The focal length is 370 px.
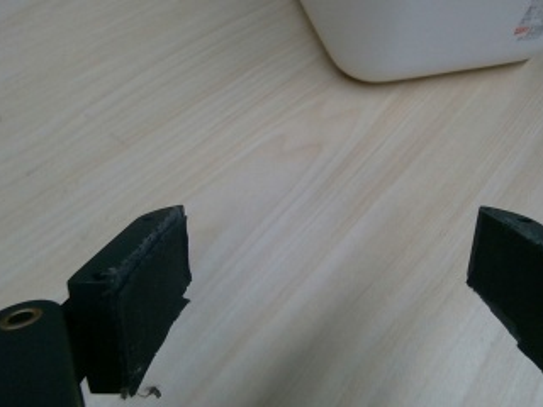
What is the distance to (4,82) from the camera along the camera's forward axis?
26.0 cm

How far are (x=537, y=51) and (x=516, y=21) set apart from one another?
0.134 ft

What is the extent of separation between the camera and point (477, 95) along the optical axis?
0.793 feet

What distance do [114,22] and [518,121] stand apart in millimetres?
303

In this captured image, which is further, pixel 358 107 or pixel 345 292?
pixel 358 107

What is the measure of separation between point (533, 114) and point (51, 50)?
34.0cm

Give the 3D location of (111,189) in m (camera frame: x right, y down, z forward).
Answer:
(-0.088, -0.008, 0.209)

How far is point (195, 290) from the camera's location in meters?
0.177

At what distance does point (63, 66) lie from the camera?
26.7 cm

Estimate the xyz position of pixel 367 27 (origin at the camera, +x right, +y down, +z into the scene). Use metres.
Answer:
(0.056, -0.102, 0.211)

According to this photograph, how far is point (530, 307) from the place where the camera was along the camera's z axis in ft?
0.243

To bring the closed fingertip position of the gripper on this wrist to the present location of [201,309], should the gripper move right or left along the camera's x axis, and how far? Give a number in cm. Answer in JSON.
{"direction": "left", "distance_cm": 5.0}

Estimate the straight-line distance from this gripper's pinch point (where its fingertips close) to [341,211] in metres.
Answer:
0.087

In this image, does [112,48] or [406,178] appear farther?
[112,48]

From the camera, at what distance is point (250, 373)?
0.157m

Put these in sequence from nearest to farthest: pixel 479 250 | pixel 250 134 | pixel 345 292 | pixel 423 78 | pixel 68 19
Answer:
1. pixel 479 250
2. pixel 345 292
3. pixel 250 134
4. pixel 423 78
5. pixel 68 19

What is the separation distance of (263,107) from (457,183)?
12.8 cm

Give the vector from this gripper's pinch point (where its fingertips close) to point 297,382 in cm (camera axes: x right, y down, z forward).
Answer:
(-0.6, 6.8, 4.2)

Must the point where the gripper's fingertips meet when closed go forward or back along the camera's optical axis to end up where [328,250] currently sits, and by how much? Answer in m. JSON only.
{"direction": "forward", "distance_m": 0.073}

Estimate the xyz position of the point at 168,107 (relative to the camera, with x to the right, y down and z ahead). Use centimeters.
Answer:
(-6.6, -6.2, 24.2)

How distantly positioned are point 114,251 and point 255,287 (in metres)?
0.109

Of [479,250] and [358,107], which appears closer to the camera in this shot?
[479,250]

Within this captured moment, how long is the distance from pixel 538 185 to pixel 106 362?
231 millimetres

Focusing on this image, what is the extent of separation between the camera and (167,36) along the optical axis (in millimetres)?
283

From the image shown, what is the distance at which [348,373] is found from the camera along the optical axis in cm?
15.5

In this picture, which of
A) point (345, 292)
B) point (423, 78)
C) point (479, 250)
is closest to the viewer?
point (479, 250)

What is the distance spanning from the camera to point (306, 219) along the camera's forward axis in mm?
195
